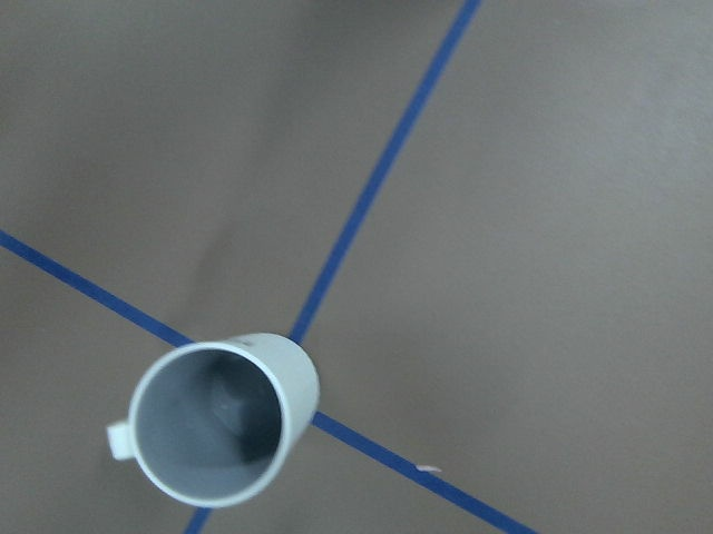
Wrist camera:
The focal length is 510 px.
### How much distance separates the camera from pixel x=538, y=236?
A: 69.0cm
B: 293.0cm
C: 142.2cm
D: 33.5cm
D

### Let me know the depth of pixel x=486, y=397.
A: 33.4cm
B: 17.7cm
A

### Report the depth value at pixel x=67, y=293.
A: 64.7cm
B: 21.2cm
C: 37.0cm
C

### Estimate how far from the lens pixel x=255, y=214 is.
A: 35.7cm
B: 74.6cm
A

